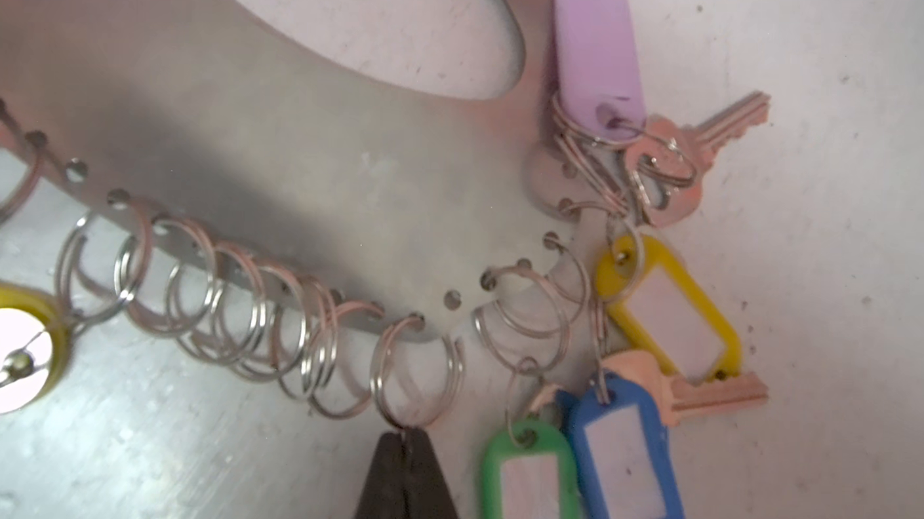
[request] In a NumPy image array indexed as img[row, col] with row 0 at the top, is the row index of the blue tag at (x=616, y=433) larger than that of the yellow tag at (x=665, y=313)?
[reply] yes
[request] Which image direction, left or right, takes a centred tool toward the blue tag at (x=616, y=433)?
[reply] right
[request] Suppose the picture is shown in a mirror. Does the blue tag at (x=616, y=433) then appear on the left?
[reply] yes
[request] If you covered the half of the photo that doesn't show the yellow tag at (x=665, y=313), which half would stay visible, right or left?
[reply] right
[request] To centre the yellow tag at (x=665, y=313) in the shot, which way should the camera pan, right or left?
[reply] right
